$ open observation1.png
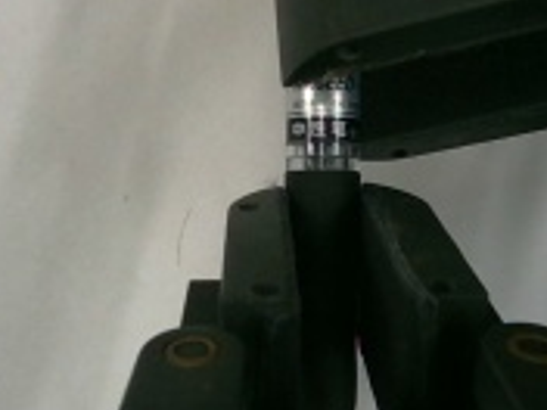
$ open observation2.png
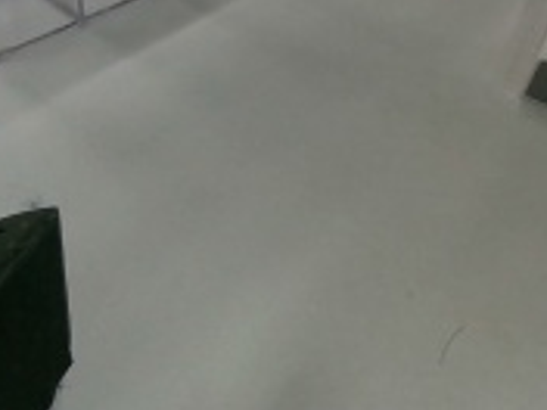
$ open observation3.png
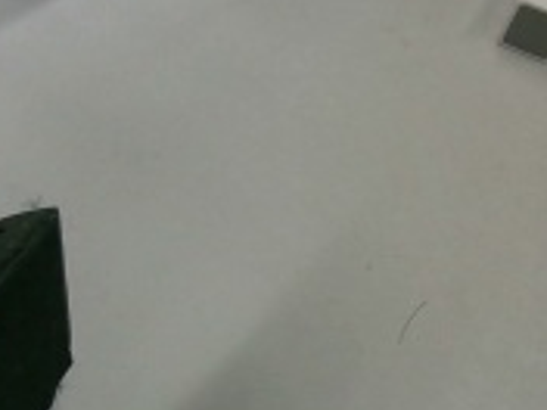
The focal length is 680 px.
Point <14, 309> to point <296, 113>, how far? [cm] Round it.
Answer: 14 centimeters
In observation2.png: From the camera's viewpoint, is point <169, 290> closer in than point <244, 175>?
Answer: Yes
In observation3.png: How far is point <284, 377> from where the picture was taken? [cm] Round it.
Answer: 16 centimeters
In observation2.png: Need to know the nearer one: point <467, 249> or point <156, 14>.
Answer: Point <467, 249>
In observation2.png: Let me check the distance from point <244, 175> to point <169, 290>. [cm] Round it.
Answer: 5 centimeters
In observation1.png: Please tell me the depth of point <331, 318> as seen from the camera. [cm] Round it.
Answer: 9 centimeters
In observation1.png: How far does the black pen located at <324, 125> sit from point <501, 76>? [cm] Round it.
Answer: 3 centimeters
